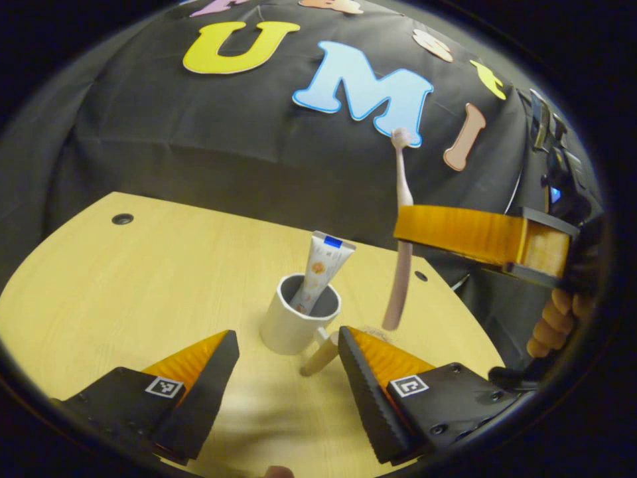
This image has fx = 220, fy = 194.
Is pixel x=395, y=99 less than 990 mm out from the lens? Yes
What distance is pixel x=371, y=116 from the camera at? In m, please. Roughly 0.491 m
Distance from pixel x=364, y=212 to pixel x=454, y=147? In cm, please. Roughly 42.6 cm
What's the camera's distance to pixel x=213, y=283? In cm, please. Roughly 32.5 cm
